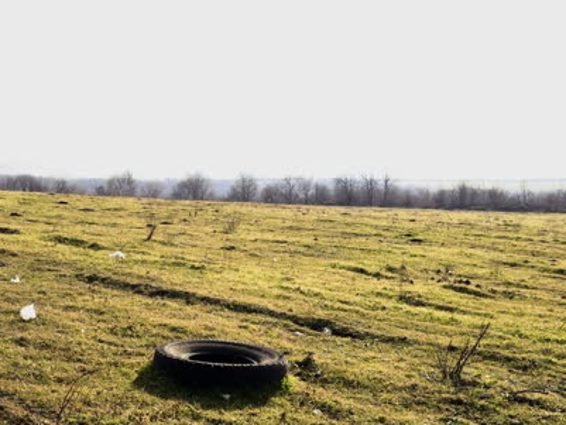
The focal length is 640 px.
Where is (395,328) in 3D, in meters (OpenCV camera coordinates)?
(2.35, 2.47, 14.00)

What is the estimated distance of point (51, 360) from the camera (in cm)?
919

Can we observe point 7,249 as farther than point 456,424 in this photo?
Yes

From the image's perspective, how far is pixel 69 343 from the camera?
33.0 feet

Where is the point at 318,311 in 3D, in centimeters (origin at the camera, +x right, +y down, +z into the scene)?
(75, 223, 1456)

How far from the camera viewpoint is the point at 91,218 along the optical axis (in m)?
30.4

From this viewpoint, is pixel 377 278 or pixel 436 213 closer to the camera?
pixel 377 278

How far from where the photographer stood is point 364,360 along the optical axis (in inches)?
451

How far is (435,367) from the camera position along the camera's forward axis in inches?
451

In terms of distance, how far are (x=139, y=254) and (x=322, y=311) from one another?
680cm

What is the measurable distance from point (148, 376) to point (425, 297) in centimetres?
1030

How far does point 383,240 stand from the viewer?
105 feet

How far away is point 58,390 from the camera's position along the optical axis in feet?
26.6

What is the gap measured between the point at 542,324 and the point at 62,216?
70.7 feet

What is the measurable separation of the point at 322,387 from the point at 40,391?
4178 millimetres

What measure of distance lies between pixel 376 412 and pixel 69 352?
15.4 ft

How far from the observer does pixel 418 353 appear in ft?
40.4

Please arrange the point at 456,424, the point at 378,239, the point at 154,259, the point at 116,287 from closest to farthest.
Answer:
the point at 456,424 → the point at 116,287 → the point at 154,259 → the point at 378,239

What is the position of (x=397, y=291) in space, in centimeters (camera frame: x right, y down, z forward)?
(306, 217, 1803)

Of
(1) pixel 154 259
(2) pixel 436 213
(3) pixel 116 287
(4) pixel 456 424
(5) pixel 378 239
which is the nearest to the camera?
(4) pixel 456 424

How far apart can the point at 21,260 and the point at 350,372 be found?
9667mm

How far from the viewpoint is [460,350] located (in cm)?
1262

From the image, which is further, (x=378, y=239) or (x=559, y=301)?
(x=378, y=239)
